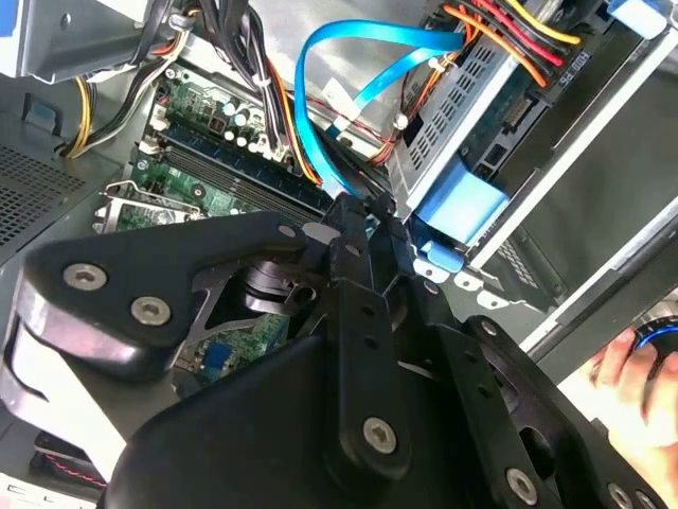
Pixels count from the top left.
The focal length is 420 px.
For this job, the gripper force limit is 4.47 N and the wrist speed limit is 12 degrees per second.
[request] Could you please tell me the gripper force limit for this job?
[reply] The gripper force limit is 4.47 N.
[request] What's the distance to the blue bracket at (460, 202) from the camera position? Give it in cm.
[reply] 16.6cm
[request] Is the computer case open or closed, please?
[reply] The computer case is open, with its inside exposed.
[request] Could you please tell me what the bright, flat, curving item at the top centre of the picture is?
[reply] It is a blue ribbon-like cable.
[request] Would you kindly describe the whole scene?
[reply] A black mechanical gripper reaches over the inside of a desktop computer, where a green circuit board, bundles of coloured wires and metal drive bays can be seen. Part of a person's hand is visible at the right edge, next to a dark round object with a glowing blue ring.
